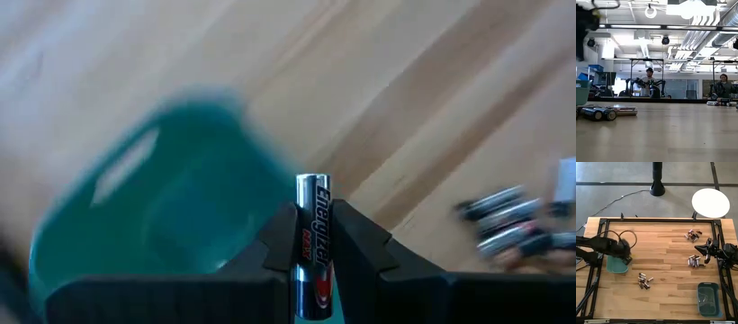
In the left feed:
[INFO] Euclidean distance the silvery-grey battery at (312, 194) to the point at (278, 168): 138 millimetres
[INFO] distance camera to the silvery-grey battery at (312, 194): 95 millimetres
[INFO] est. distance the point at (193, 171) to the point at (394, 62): 183 millimetres
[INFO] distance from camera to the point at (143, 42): 230 millimetres
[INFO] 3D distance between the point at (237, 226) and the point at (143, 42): 165 millimetres
